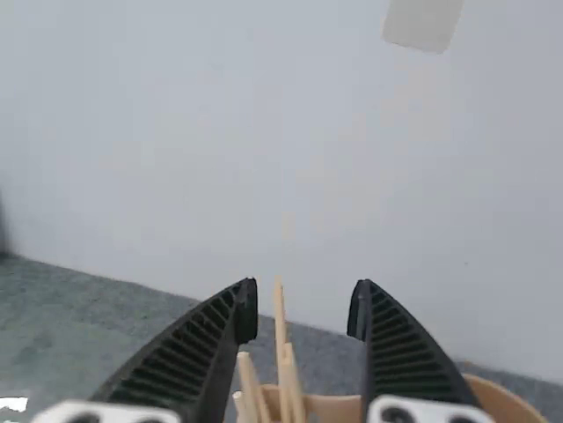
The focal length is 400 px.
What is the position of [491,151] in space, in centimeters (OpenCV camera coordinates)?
(18.9, -4.9, 35.4)

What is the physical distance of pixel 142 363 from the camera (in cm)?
8.7

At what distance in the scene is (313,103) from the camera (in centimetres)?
37.5

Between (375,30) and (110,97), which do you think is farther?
(110,97)

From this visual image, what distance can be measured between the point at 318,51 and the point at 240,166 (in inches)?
5.40

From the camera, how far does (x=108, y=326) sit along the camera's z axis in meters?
0.45

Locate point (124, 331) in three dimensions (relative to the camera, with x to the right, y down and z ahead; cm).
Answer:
(-16.6, 13.7, 44.0)

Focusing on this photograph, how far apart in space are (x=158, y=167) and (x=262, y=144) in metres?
0.13

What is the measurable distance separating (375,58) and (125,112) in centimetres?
26.0

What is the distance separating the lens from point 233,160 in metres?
0.42

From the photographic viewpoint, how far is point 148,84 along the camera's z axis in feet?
1.33

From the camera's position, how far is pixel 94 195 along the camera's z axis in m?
0.48

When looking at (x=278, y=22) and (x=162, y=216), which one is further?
(x=162, y=216)

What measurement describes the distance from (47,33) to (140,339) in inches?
13.08

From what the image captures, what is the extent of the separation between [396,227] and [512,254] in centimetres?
10.9

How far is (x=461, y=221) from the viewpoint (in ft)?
1.26

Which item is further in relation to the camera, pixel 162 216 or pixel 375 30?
pixel 162 216

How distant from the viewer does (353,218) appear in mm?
412

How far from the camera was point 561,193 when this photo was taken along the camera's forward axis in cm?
35.2

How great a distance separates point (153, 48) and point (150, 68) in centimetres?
2.0

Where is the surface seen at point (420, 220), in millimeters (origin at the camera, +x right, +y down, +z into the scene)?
(142, 14, 394)
